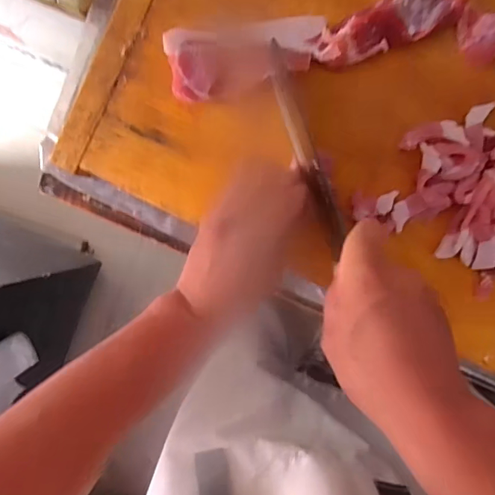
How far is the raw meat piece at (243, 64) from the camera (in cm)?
40.0
